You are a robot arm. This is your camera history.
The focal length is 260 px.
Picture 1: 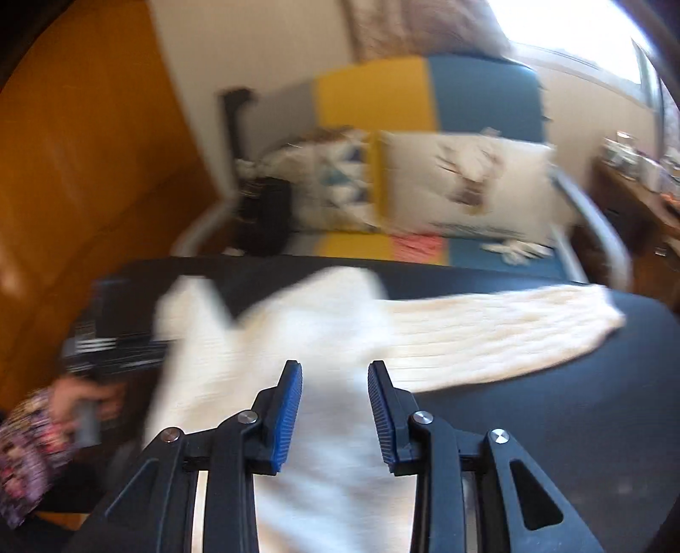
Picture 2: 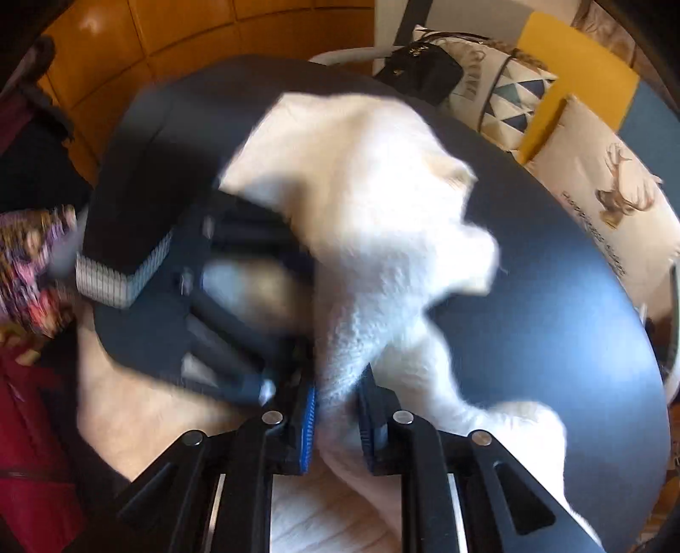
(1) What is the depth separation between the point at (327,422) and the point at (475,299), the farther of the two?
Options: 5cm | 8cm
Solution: 8cm
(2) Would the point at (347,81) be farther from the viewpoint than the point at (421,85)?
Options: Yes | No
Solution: No
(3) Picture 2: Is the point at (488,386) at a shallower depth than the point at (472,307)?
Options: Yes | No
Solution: Yes
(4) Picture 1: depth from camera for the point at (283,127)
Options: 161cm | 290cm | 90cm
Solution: 90cm
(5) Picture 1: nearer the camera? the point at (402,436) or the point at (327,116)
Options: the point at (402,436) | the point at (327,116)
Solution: the point at (402,436)
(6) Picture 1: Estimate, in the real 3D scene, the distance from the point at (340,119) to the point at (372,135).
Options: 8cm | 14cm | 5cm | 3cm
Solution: 14cm
